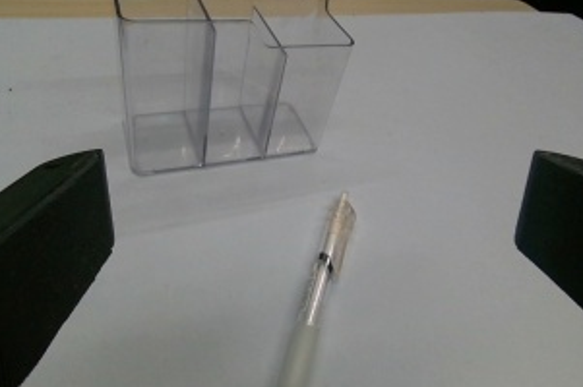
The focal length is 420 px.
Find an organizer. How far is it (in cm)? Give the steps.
Position in the image: (237, 45)
Opposite edges: (123, 72), (349, 50)
Size in the image = √((349 − 123)² + (72 − 50)²) = 227 px
True size ≈ 12.7 cm
Depth = focal length × true size ÷ size in the image = 420 × 12.7 ÷ 227 = 23.5 cm
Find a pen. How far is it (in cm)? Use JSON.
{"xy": [310, 326], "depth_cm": 20.9}
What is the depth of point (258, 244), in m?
0.24
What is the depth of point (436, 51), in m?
0.47
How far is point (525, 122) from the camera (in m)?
0.40
